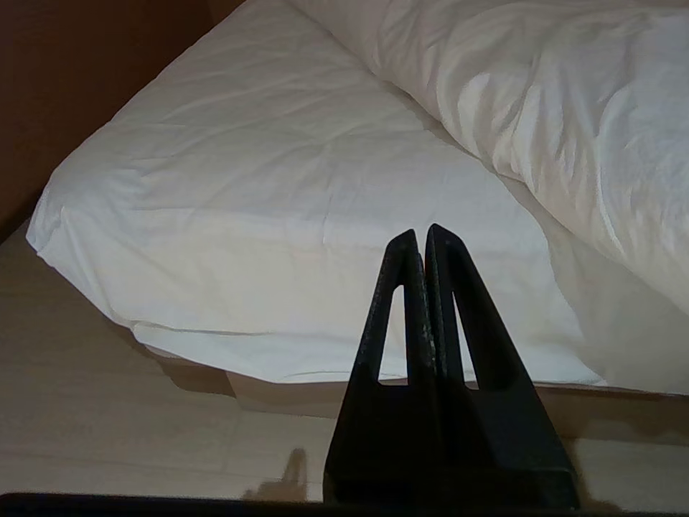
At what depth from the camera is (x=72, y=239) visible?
0.644 meters

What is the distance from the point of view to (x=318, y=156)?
61.2 cm

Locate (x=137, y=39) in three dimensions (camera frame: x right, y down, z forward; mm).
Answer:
(-790, -844, 1873)

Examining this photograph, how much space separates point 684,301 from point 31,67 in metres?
1.734

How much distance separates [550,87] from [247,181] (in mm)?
365

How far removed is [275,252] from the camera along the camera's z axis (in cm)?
58.4

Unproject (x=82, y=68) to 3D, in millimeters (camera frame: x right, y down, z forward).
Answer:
(-872, -636, 1642)

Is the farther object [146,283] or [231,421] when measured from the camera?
[231,421]

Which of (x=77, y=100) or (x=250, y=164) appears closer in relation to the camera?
(x=250, y=164)

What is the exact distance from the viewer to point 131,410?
0.987m

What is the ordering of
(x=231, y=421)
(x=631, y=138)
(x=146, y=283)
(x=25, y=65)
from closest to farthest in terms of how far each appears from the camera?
(x=631, y=138) → (x=146, y=283) → (x=231, y=421) → (x=25, y=65)

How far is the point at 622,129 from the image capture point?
40.5 cm

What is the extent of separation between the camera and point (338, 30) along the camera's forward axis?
2.822ft

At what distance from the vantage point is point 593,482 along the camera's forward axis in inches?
30.69

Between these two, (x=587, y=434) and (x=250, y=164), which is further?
(x=587, y=434)

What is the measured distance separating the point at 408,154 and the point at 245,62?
416 millimetres

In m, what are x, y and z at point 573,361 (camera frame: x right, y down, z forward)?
(0.306, 0.137, 0.596)

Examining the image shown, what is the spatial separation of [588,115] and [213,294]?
500 millimetres

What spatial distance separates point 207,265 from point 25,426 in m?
0.684

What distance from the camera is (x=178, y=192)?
1.958ft

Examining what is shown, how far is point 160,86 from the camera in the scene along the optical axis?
2.564 ft

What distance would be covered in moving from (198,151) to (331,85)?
0.255 m

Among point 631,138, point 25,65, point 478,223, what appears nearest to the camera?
point 631,138
